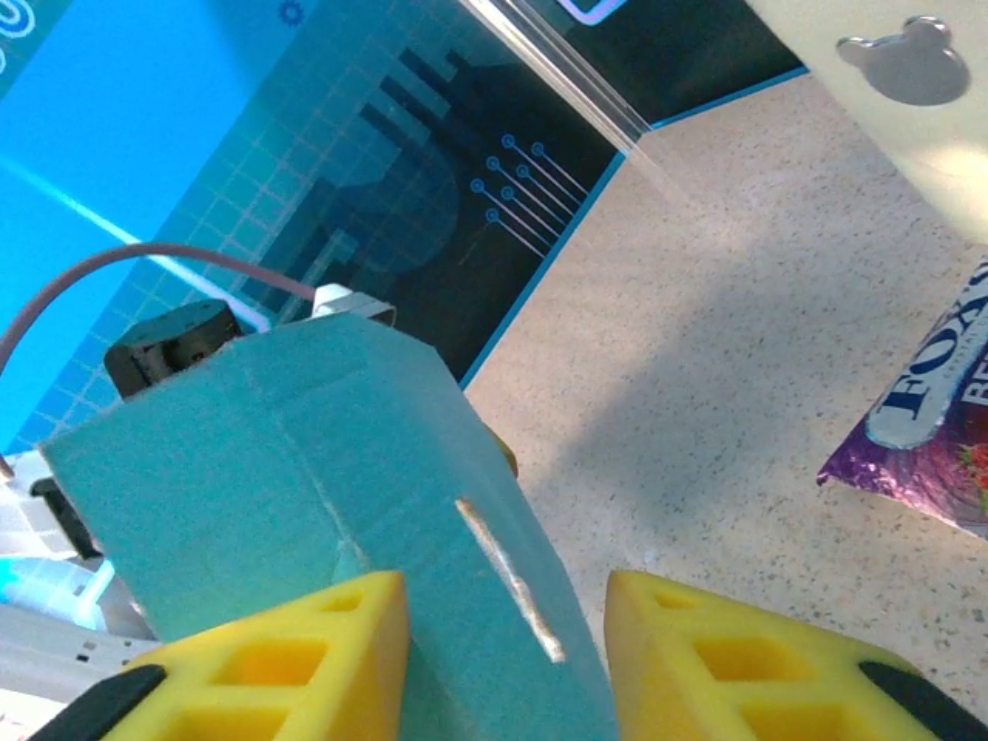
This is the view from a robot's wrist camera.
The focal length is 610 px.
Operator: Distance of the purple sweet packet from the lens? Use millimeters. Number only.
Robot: 224
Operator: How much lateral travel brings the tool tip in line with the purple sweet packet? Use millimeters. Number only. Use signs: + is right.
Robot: 156
